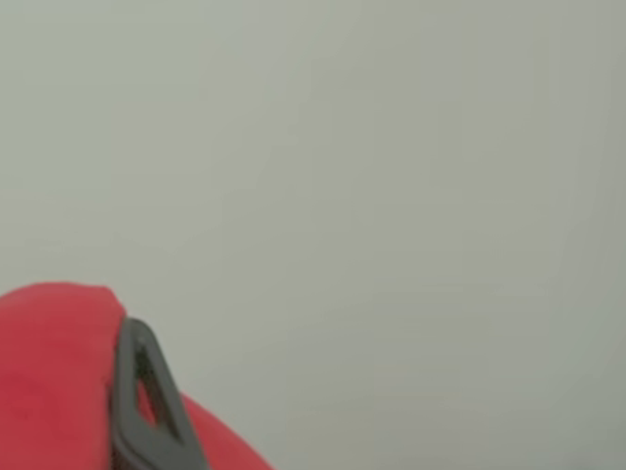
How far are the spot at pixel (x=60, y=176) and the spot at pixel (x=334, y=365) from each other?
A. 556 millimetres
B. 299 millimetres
B
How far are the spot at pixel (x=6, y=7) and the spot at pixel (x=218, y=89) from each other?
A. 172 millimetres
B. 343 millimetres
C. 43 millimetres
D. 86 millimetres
A
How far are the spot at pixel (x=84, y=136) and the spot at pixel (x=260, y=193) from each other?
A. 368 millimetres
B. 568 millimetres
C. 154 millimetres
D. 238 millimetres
C
